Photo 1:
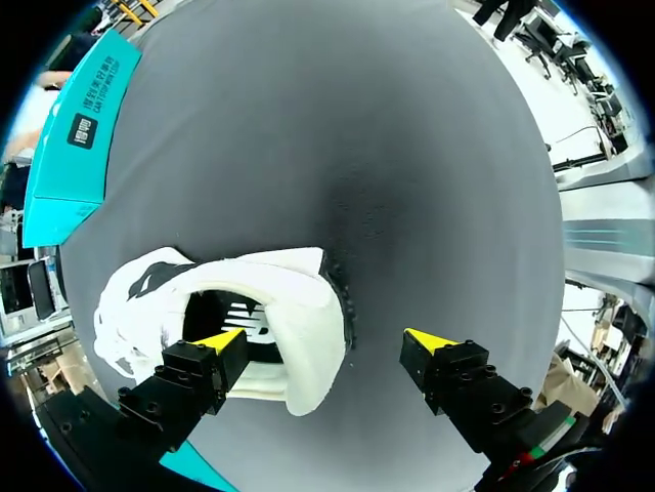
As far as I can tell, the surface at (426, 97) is 6.6 inches from the camera.
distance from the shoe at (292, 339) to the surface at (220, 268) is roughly 2.1 inches
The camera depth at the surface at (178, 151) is 7.0 inches.
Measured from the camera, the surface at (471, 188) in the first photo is 6.8 inches away.
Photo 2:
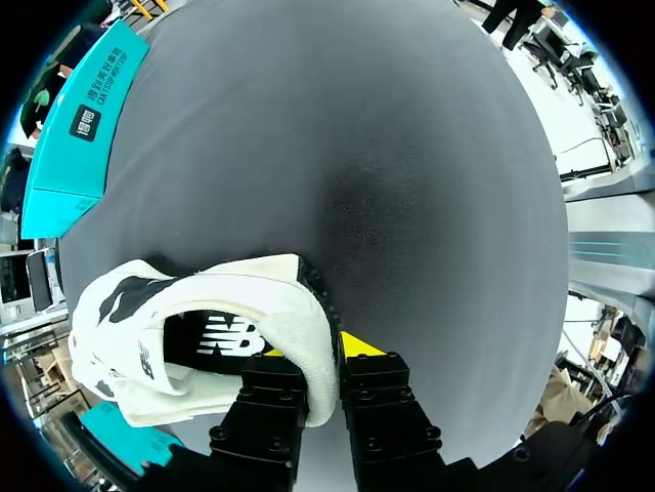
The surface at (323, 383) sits 3.1 inches from the camera.
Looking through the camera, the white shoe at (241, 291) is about 3.6 inches away.
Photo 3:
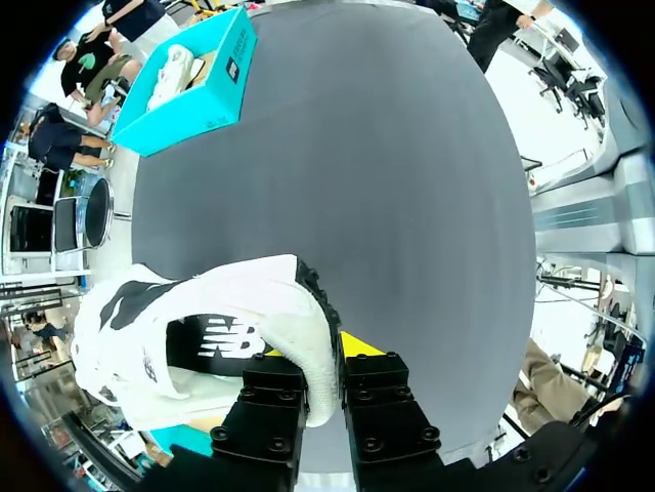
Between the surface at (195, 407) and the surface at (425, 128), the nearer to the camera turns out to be the surface at (195, 407).
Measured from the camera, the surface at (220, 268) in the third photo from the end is 4.0 inches away.
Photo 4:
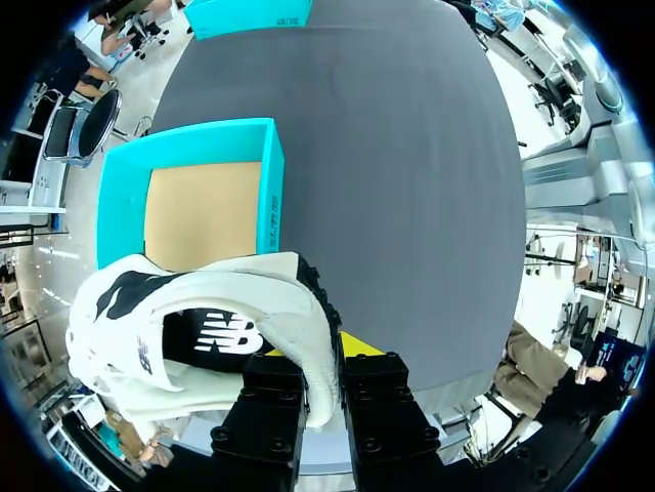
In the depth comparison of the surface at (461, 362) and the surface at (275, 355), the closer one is the surface at (275, 355).
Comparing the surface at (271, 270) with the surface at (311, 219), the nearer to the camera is the surface at (271, 270).
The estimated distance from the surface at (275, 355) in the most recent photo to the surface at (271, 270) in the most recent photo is 2.2 inches.
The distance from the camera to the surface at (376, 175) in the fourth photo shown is 14.4 inches.
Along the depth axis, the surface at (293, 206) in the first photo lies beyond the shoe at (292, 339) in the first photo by 3.9 inches.
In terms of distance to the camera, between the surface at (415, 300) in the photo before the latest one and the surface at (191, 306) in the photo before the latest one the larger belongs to the surface at (415, 300) in the photo before the latest one.
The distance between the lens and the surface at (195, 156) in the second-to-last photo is 14.5 inches.
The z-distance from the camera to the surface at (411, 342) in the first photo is 3.7 inches.
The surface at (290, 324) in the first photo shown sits 3.2 inches from the camera.
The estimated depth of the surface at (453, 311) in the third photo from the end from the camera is 6.7 inches.
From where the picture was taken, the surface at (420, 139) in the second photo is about 6.5 inches away.
